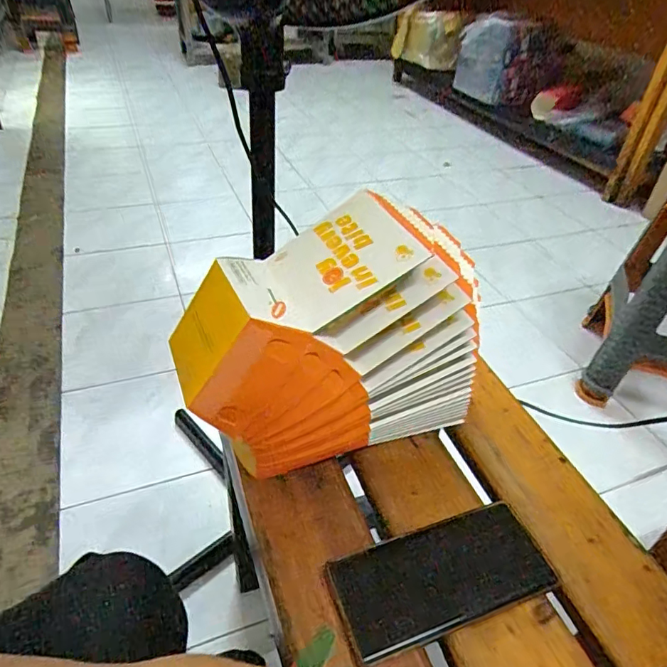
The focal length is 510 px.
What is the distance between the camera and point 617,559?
417 millimetres

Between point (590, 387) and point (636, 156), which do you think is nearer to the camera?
point (590, 387)

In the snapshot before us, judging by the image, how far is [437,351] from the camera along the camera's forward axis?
44.1 cm

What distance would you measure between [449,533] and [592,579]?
0.386ft

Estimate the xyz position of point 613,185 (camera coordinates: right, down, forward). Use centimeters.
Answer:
(129.2, -68.1, 234.9)

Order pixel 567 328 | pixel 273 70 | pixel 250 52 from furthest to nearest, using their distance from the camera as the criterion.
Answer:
pixel 567 328 > pixel 273 70 > pixel 250 52

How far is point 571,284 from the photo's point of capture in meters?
1.74

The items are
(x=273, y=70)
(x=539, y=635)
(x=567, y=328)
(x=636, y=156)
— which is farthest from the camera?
(x=636, y=156)

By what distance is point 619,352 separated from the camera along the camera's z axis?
1180 mm

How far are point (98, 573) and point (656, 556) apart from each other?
440 mm

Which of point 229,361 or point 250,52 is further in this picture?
point 250,52

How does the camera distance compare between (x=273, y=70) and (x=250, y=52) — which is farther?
(x=273, y=70)

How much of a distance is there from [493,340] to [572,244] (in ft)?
1.84

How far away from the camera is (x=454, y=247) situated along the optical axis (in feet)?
1.41

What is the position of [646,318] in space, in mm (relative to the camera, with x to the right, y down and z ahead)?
(690, -34, 1124)

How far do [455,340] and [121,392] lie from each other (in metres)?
0.97

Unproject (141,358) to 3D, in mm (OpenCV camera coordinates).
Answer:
(-490, 63, 1302)

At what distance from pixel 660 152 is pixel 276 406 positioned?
2.48 metres

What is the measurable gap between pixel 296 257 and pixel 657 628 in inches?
15.66

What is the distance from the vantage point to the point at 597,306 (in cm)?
146.4

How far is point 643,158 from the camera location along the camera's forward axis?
7.287ft

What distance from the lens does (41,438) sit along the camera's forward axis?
104.8 centimetres

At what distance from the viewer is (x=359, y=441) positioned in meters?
0.47
